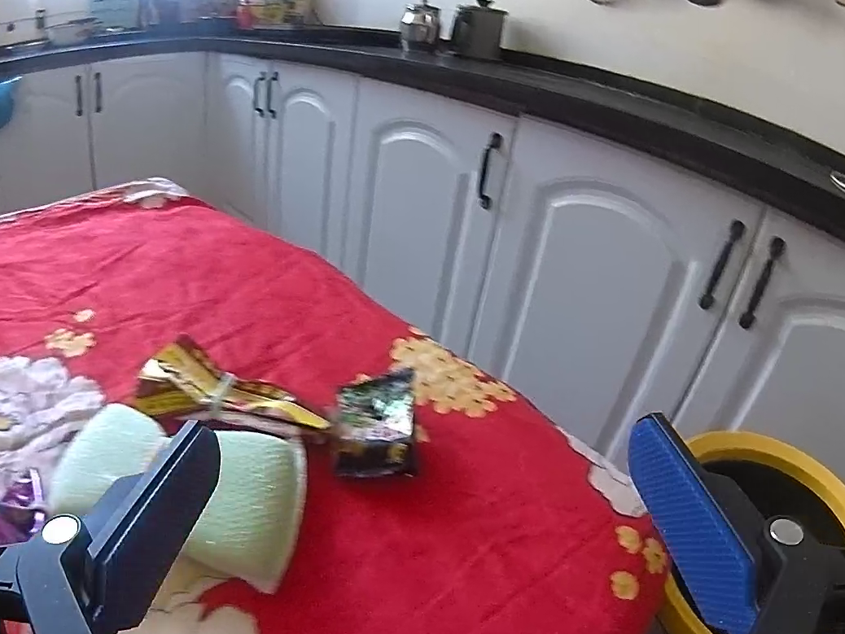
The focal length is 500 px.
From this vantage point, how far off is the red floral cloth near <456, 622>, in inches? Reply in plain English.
Looking through the camera, the red floral cloth near <456, 622> is about 7.6 in away.

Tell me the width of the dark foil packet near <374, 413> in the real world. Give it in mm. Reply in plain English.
Width-wise, the dark foil packet near <374, 413> comes in at 45 mm.

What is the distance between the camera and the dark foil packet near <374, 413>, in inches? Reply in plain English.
From where the picture was taken, the dark foil packet near <374, 413> is about 11.2 in away.

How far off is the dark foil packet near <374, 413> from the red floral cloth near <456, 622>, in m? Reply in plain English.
As the crow flies, the red floral cloth near <456, 622> to the dark foil packet near <374, 413> is 0.130 m.

